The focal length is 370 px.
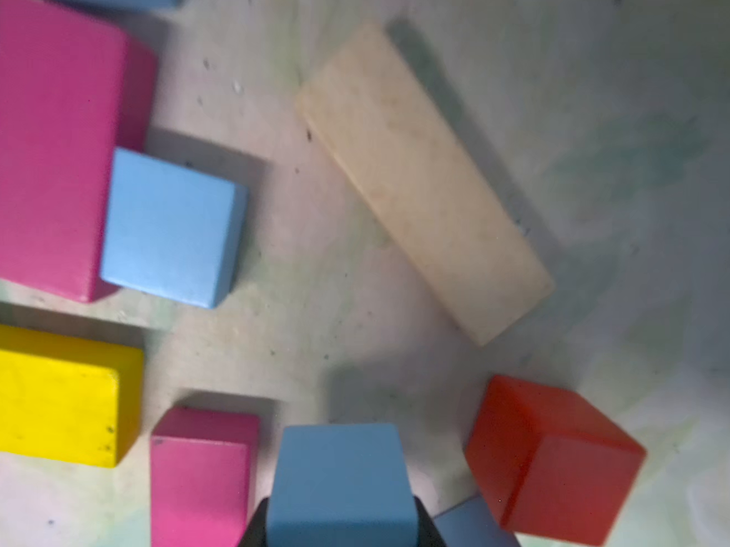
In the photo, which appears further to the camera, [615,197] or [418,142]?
[615,197]

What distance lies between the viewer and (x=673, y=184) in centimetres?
11.3

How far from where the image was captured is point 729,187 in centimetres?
11.5

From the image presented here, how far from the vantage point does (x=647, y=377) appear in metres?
0.124

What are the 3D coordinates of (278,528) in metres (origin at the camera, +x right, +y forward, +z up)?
(-0.017, 0.070, -0.047)

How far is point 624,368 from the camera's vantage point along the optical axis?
122 mm

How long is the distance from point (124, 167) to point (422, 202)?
0.229ft

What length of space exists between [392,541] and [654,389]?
10.1cm

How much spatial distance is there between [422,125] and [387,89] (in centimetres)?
1.1

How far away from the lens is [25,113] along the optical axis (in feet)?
0.258

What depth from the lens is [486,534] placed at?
11.1 centimetres

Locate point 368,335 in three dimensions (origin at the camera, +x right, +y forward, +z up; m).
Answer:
(0.001, 0.112, -0.018)

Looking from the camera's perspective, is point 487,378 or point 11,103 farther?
point 487,378

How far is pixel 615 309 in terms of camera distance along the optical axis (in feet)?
0.388

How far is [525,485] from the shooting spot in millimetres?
93

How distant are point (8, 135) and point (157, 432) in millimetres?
76

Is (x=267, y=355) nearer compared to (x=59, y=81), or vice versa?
(x=59, y=81)

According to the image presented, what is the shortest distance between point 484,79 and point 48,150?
0.106 m

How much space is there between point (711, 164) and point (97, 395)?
0.578ft

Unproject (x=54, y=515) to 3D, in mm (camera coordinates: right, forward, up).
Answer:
(-105, 113, -76)

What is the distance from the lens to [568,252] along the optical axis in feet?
0.372
